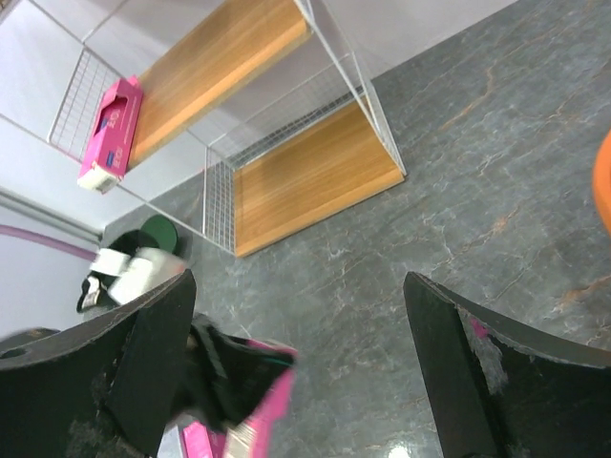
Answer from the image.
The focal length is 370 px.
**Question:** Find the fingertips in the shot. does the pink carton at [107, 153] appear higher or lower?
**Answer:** higher

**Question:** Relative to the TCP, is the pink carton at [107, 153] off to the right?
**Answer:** no

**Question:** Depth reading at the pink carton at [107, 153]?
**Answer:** approx. 40.2cm

